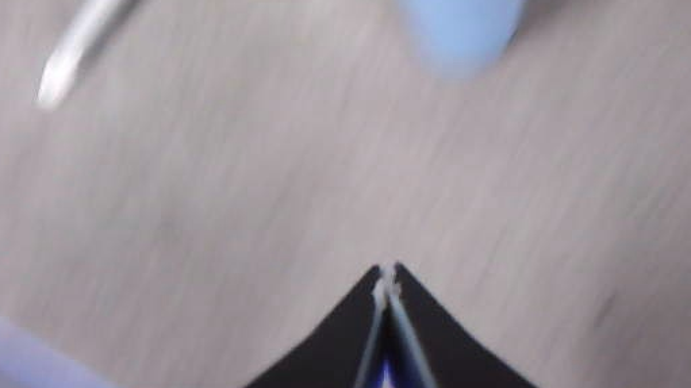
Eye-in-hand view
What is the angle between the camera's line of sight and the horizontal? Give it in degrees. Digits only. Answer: 64
